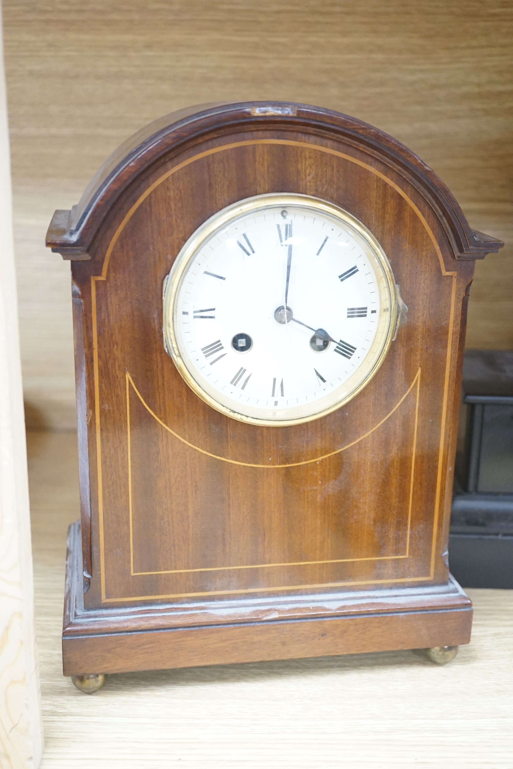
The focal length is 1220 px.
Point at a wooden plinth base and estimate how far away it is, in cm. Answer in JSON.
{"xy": [256, 627], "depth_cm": 65.3}
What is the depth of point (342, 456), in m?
0.653
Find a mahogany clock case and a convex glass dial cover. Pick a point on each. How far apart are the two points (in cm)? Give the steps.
Mahogany clock case: at (224, 479), depth: about 64.5 cm
Convex glass dial cover: at (279, 309), depth: about 62.3 cm
Gap in the image plane: about 9.3 cm
Depth gap = 64.5 - 62.3 = 2.2 cm
Distance = sqrt(gap in the image plane^2 + depth gap^2) = sqrt(9.3^2 + 2.2^2) = 9.6 cm
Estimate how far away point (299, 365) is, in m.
0.636
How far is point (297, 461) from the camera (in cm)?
65.0
